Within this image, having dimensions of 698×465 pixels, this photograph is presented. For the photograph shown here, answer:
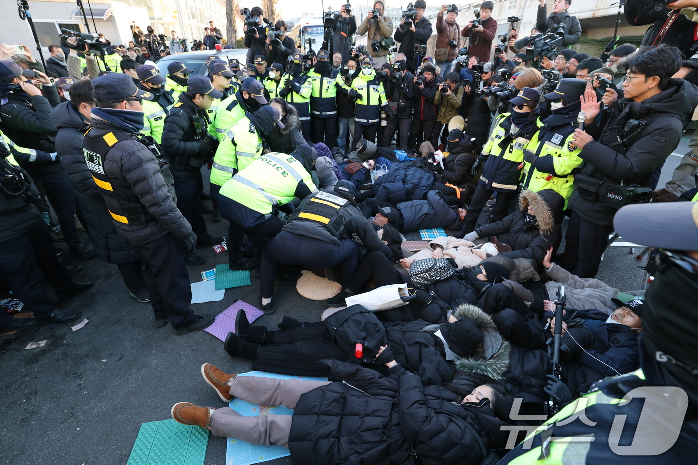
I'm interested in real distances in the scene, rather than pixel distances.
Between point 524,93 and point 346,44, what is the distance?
18.4 ft

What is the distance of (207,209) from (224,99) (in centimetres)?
156

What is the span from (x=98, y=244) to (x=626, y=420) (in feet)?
12.4

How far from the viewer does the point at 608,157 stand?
284 centimetres

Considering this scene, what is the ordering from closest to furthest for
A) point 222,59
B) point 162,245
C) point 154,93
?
point 162,245 < point 154,93 < point 222,59

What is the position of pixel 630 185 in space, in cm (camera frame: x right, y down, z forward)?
(232, -39, 291)

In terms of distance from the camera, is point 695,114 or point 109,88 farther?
point 695,114

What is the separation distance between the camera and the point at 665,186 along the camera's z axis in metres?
4.54

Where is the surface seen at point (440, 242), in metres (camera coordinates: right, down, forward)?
(1.04, 0.11, 4.01)

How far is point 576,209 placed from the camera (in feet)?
10.7

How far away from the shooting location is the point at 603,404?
985 millimetres

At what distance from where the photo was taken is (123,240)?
296 centimetres

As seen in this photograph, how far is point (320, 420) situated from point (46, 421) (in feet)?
6.01

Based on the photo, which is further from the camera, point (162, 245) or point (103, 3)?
point (103, 3)

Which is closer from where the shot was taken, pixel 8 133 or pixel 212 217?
pixel 8 133

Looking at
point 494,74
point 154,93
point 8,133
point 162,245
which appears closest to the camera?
point 162,245

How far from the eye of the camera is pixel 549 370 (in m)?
2.35

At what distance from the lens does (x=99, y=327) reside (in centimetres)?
306

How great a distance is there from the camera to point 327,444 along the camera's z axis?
1.90m

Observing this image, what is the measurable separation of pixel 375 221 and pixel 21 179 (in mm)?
3258

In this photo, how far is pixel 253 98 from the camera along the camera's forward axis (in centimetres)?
435

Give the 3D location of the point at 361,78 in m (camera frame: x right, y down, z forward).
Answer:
(0.24, -2.86, 6.58)

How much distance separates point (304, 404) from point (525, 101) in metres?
3.71
